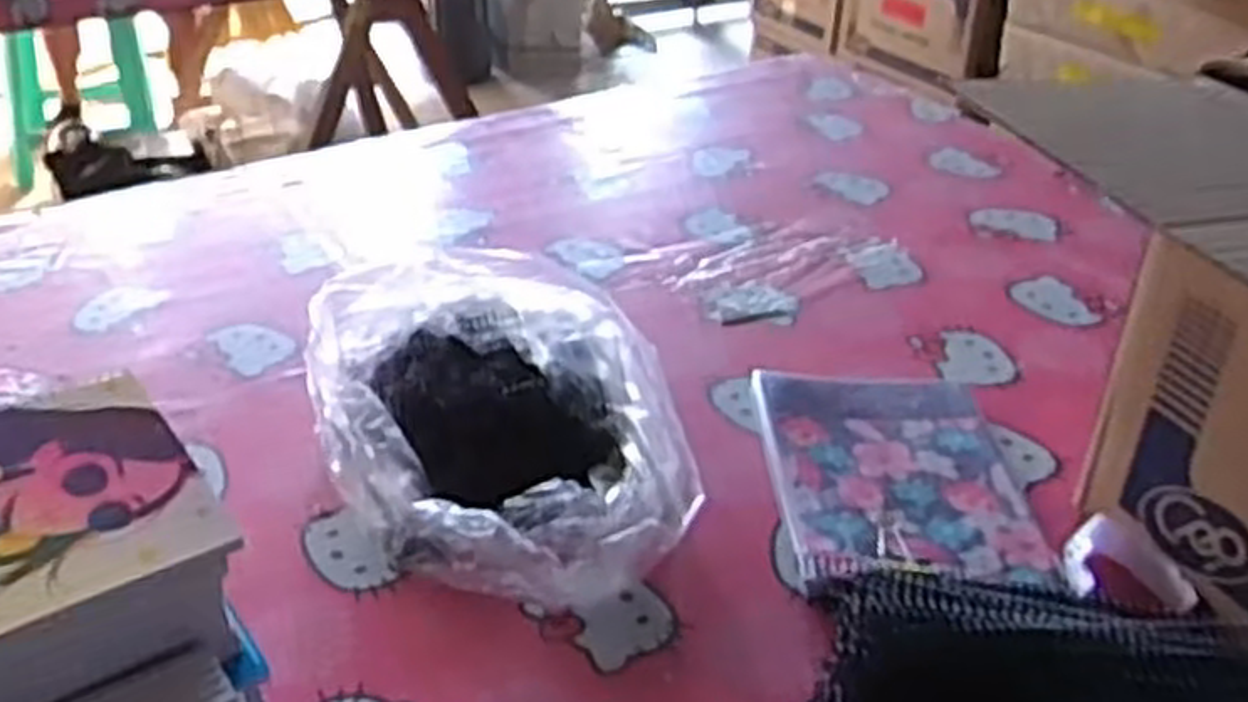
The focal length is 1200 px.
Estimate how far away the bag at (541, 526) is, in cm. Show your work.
Edges: (314, 429), (683, 429)
Physical size ≈ 25.0 cm
Apparent size = 683 - 314 = 369 px
Distance from the camera = focal length · physical size / apparent size = 1200 · 25.0 / 369 = 81.3 cm
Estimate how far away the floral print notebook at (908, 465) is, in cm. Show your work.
Edges: (754, 370), (1064, 587)
Physical size ≈ 25.2 cm
Apparent size = √((1064 - 754)² + (587 - 370)²) = 378 px
Distance from the camera = focal length · physical size / apparent size = 1200 · 25.2 / 378 = 80.0 cm
